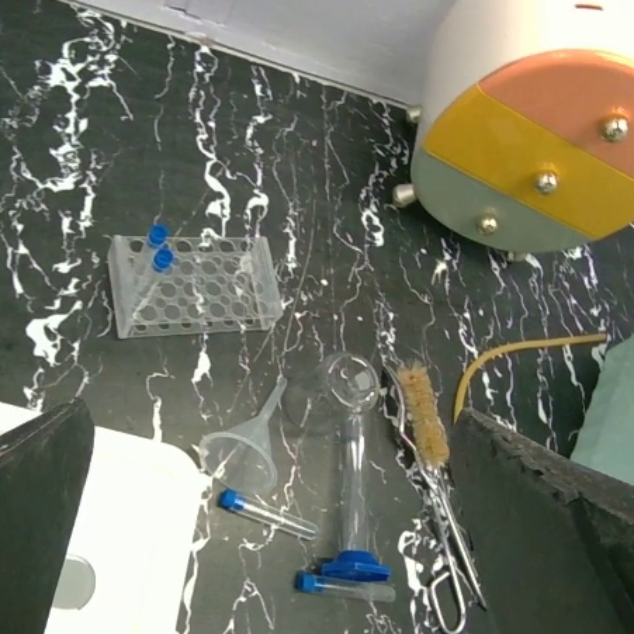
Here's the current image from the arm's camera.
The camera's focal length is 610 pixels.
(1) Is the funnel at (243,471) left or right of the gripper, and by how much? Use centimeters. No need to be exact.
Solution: left by 2
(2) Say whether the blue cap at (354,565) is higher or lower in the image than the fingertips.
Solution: lower
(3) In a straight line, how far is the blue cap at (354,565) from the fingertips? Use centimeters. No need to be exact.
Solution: 33
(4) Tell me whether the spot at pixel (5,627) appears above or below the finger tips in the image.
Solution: below
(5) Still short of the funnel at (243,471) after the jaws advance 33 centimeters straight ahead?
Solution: nope
